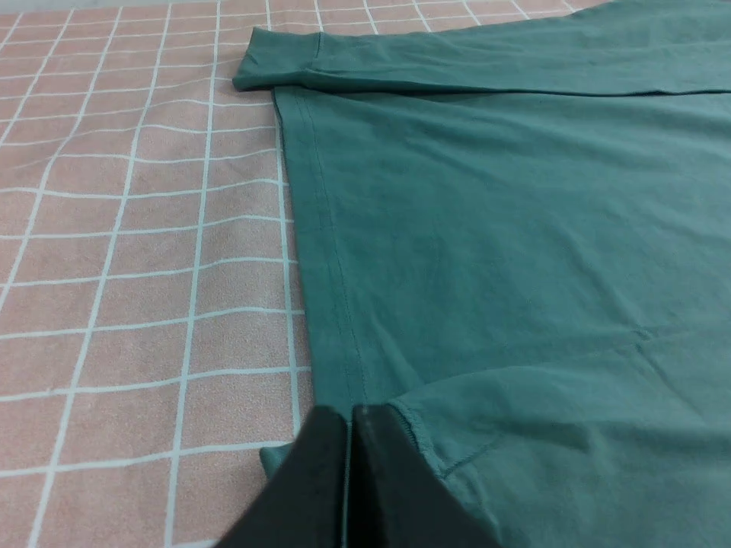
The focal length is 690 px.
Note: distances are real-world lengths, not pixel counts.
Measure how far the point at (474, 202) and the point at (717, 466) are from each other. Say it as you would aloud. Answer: nineteen centimetres
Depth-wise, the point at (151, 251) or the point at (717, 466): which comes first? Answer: the point at (717, 466)
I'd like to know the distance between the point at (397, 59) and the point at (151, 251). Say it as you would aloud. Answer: twenty-nine centimetres
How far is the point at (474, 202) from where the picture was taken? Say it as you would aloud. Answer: forty-one centimetres
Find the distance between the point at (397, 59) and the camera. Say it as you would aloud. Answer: fifty-seven centimetres
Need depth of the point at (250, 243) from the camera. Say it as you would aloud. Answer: thirty-eight centimetres
